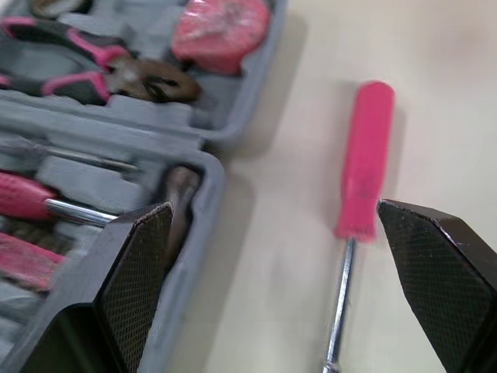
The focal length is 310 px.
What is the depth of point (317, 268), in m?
0.14
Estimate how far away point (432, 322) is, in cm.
7.3
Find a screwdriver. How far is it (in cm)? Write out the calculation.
Position in the image: (365, 167)
Endpoints: (337, 225), (375, 231)
Size in the image = √((375 - 337)² + (231 - 225)²) = 38 px
True size ≈ 1.7 cm
Depth = focal length · true size / size in the image = 310 · 1.7 / 38 = 13.9 cm
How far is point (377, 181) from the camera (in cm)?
14.5
